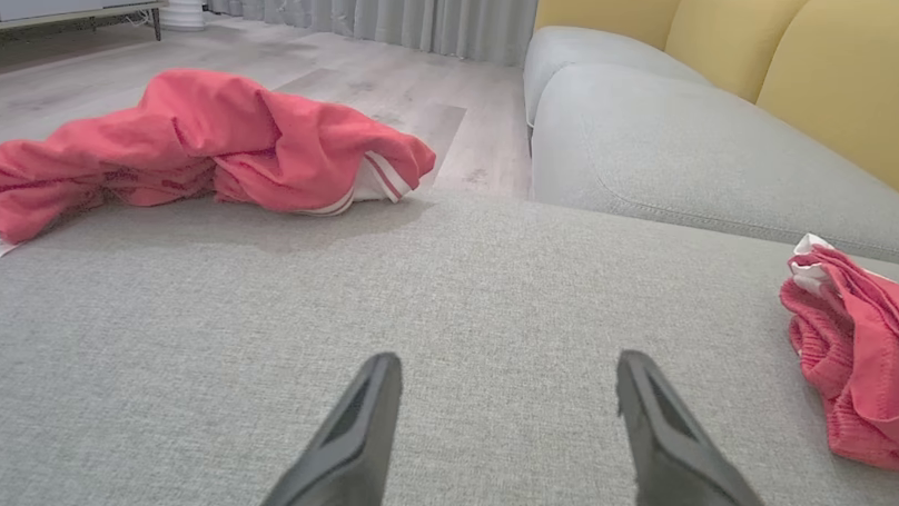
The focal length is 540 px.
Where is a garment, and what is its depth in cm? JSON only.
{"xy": [286, 152], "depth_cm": 32.5}
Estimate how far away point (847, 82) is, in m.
1.144
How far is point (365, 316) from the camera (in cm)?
27.6
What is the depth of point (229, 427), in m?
0.209
